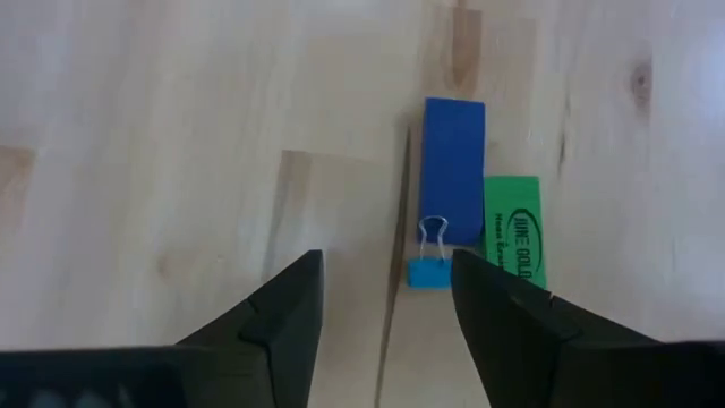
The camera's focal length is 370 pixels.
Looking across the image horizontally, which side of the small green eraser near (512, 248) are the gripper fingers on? left
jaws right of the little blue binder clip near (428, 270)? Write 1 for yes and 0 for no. 0
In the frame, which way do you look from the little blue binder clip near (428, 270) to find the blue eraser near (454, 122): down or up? up
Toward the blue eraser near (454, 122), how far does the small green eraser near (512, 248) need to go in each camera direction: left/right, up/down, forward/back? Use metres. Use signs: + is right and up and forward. -0.018, +0.042, +0.005
